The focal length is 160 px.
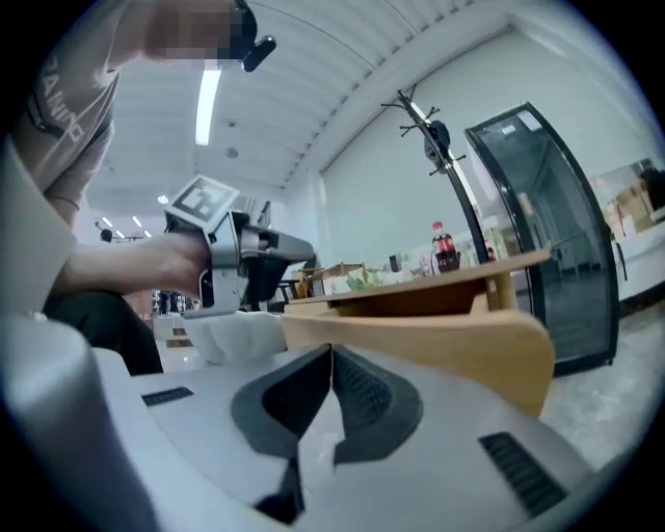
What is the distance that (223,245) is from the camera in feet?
0.458

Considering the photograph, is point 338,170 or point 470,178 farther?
point 338,170

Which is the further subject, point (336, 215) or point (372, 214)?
point (336, 215)

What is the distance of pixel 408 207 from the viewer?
4.404 feet

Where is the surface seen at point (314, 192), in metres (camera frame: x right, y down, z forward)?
(-0.336, -1.186, 2.360)

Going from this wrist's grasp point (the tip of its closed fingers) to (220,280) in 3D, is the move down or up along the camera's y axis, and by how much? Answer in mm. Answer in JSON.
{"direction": "up", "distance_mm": 39}

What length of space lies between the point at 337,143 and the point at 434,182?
1.695 m

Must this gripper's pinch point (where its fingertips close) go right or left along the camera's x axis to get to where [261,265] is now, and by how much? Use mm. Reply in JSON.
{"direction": "left", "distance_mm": 89}

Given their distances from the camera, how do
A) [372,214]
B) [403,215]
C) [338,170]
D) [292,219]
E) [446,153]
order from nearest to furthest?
1. [446,153]
2. [403,215]
3. [372,214]
4. [338,170]
5. [292,219]

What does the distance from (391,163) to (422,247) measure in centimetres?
98.5

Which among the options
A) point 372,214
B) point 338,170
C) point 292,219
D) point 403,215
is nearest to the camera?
point 403,215

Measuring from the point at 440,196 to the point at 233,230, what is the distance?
148.1 centimetres

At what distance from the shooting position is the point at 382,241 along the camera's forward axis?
5.175 feet

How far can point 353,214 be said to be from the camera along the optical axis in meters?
1.914

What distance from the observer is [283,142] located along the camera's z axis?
2123 millimetres

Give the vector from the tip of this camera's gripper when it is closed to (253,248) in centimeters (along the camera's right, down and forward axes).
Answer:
(-9.1, -7.4, 6.7)

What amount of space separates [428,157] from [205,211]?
1.118 m

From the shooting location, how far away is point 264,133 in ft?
6.138

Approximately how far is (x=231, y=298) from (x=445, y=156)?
1.037 m

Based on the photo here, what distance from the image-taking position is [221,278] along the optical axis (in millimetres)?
143

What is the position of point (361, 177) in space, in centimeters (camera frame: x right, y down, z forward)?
(32.4, -113.2, 180.8)

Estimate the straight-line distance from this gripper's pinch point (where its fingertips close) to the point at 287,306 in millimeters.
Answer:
692

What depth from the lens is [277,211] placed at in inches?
143.72

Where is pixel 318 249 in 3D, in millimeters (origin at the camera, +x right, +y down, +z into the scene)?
(-235, -237, 2166)

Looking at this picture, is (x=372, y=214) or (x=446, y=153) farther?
(x=372, y=214)

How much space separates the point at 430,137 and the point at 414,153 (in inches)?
29.50

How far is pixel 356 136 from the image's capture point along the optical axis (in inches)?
73.09
